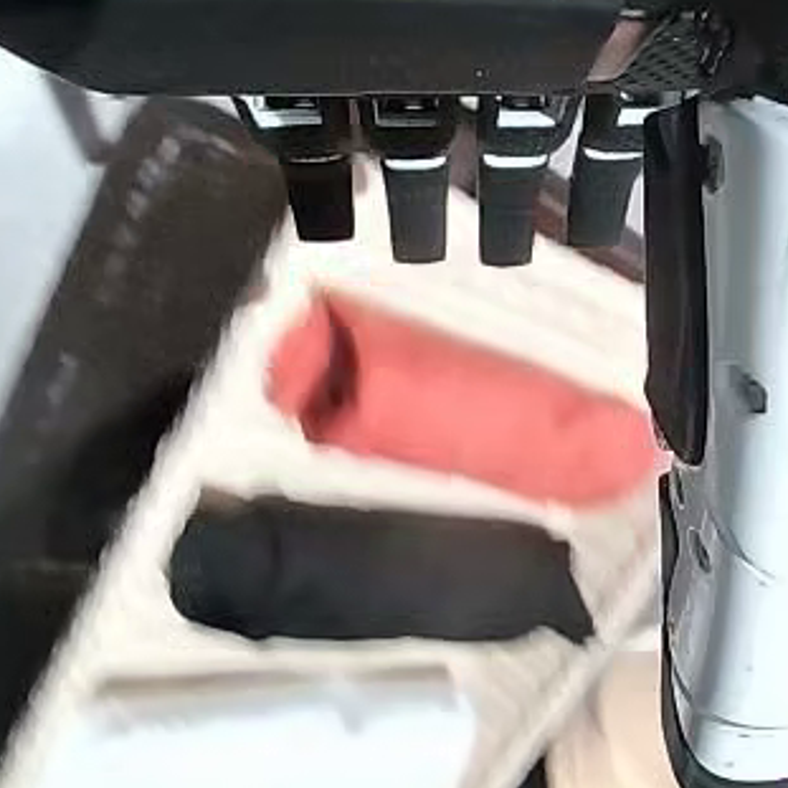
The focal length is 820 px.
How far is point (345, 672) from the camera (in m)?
0.44
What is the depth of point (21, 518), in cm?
61.9
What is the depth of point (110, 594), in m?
0.35
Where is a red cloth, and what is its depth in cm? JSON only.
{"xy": [376, 383], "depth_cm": 33.9}
